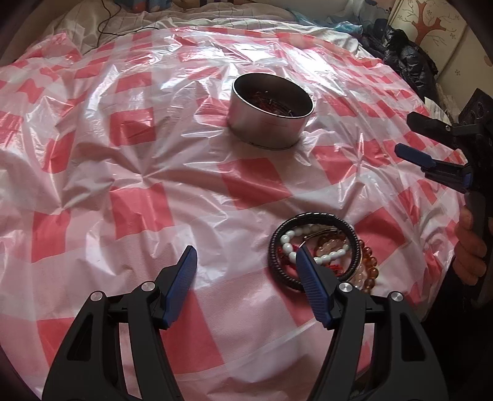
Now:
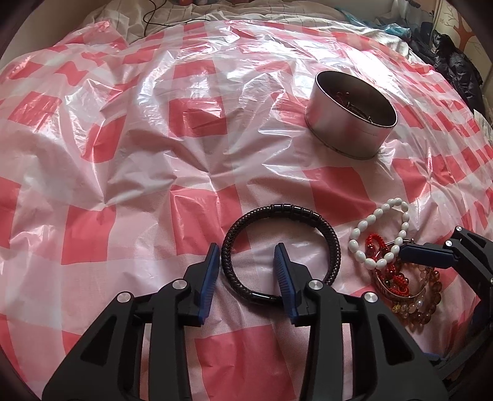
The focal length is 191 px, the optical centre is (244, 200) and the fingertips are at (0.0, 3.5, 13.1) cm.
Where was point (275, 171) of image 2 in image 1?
[194, 167]
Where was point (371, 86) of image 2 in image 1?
[292, 83]
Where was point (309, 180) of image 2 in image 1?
[221, 172]
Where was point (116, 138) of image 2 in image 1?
[68, 150]
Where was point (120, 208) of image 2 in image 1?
[73, 210]
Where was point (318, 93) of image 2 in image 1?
[234, 96]
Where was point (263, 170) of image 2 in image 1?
[183, 168]
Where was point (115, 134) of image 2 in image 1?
[67, 147]
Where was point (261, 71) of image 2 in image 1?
[192, 79]
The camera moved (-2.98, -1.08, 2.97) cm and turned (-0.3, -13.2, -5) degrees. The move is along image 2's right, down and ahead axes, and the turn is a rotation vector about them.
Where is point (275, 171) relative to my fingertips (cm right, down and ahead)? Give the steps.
Same point in image 1: (194, 167)
Lens distortion: too large to triangulate
Depth ≈ 15.1 cm
Right of the camera = (x − centre x) × depth / focal length = (275 − 244) × 15.1 / 191 = 2.5 cm
Down from the camera = (y − centre y) × depth / focal length = (171 − 200) × 15.1 / 191 = -2.3 cm
From the fingertips = (right, down, depth) − fingertips = (2.5, -2.3, 15.1) − (0.0, 3.5, 13.1) = (2.5, -5.8, 2.0) cm
Between the fingers? no
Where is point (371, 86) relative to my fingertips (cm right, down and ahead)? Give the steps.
Same point in image 1: (292, 83)
Lens distortion: too large to triangulate
Depth ≈ 15.9 cm
Right of the camera ≈ 15.1 cm
Down from the camera ≈ -13.7 cm
From the fingertips = (right, down, depth) − fingertips = (15.1, -13.7, 15.9) − (0.0, 3.5, 13.1) = (15.1, -17.2, 2.8) cm
Between the fingers? no
